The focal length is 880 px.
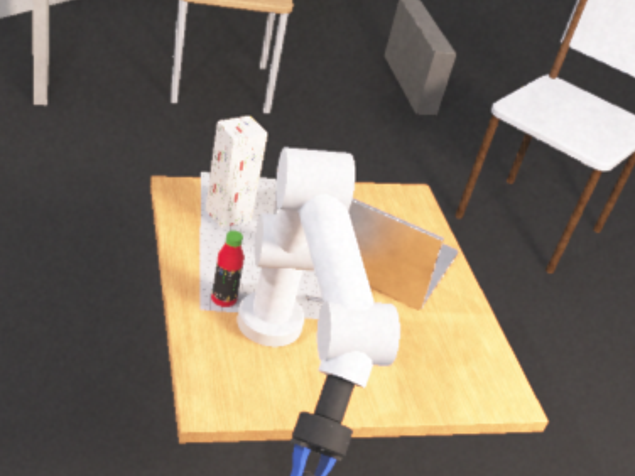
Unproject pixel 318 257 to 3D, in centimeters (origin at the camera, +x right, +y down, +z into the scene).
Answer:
(0.1, 2.8, 127.2)

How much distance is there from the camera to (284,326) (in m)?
1.560

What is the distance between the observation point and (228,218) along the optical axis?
5.897 feet

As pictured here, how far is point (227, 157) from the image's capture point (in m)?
1.710

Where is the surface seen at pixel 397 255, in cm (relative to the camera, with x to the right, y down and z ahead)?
(14.8, 3.3, 164.0)

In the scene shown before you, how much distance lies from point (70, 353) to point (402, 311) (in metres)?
1.097

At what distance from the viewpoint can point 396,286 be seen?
5.579 ft

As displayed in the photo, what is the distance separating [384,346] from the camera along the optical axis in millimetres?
1244

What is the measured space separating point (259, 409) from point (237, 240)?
0.977ft

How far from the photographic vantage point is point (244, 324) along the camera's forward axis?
1.558m

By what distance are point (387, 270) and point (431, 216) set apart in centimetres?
33.8

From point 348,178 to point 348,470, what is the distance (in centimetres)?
120.3

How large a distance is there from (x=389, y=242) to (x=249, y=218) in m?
0.345

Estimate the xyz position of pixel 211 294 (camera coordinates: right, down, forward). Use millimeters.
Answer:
(-196, 105, 1625)

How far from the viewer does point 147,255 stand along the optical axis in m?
2.768

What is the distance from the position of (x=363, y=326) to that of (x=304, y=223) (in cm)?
17.4

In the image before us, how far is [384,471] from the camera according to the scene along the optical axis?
228.4 cm

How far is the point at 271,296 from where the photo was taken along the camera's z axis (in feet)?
4.986
